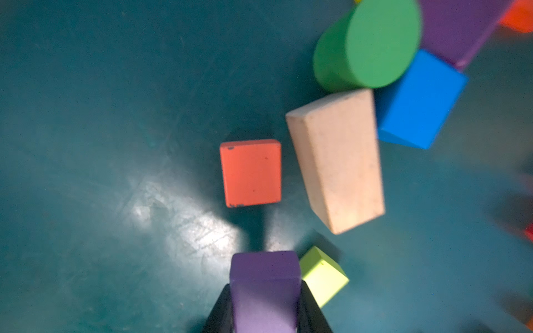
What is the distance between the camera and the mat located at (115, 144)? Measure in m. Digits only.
0.09
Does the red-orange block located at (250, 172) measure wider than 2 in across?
no
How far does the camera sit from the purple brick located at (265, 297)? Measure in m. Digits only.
0.08
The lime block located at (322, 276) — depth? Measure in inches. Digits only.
5
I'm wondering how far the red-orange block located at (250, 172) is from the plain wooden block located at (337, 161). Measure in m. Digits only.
0.04
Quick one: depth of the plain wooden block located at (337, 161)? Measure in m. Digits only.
0.08
